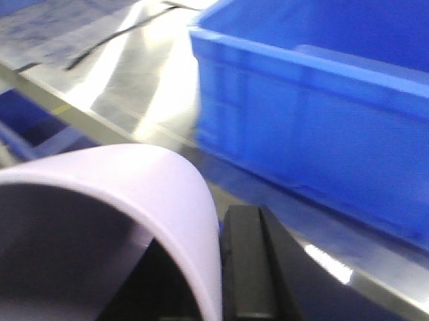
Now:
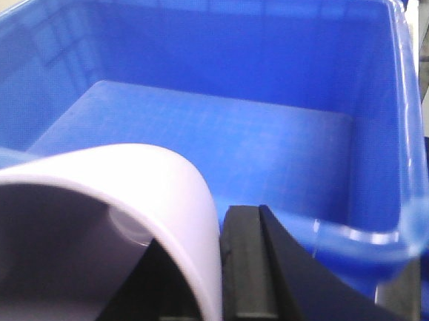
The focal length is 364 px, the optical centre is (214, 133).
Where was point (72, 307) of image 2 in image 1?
moved
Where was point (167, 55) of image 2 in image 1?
[386, 25]
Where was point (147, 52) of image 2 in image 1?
[366, 20]
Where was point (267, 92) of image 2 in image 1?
out of view
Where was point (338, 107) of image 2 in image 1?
out of view
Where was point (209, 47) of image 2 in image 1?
out of view
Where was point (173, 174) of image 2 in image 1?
moved
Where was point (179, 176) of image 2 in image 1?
moved
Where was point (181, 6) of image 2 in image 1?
out of view
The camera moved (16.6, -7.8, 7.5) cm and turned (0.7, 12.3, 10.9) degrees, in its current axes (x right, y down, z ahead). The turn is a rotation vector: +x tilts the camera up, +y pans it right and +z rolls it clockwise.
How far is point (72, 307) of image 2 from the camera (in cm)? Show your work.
Match in image 1: it moved, so can't triangulate
Depth by eye ~ 13.0 cm
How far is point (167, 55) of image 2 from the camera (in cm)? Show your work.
Match in image 1: (386, 25)
Lens distortion: small
Corrected for the turn = (386, 25) rotated by (-0.7, -12.3, -10.9) degrees = (277, 16)
Disparity in x = 277 - 167 = 110 px
Pixels from centre = 277 - 214 = 63 px
Depth = (focal length * move right - pixels from centre * move ahead) / disparity = (364 * 16.6 - 63 * 7.5) / 110 = (6042.4 - 472.5) / 110 = 5569.9 / 110 = 50.6 cm
